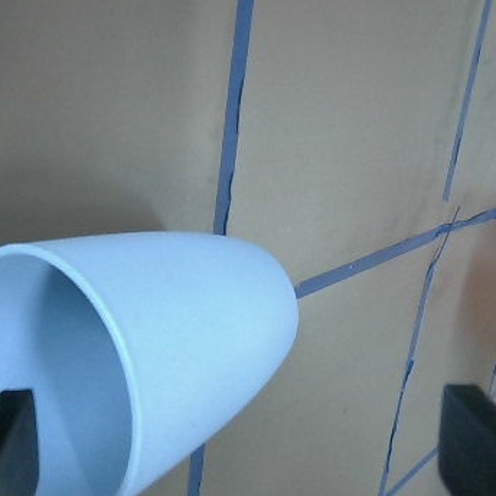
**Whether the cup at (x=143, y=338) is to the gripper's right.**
No.

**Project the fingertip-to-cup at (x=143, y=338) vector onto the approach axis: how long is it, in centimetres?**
Still 0.9 cm.

